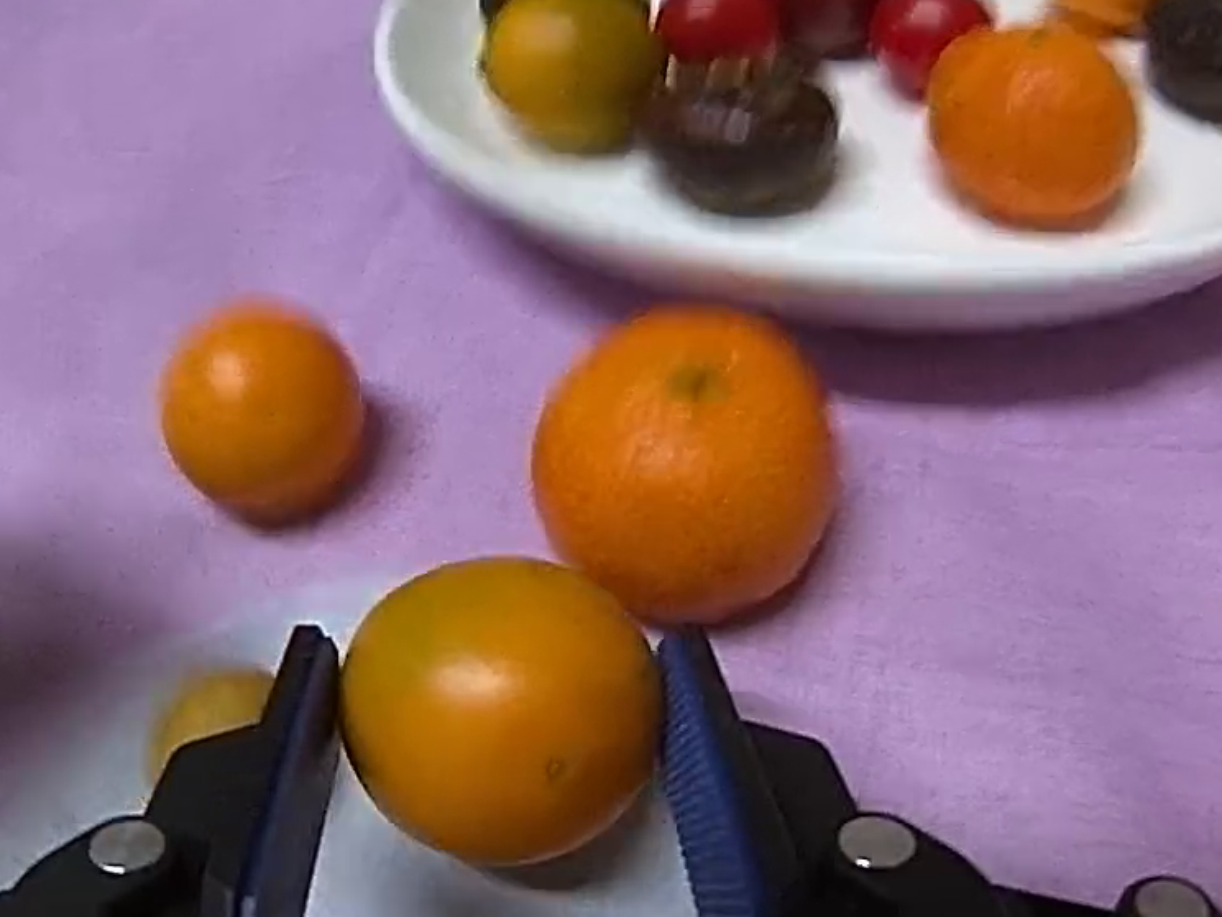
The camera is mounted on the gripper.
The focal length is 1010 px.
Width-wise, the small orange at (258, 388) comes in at 37 millimetres.
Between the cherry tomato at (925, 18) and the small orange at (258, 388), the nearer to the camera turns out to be the small orange.
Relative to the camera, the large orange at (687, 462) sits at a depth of 131 millimetres.
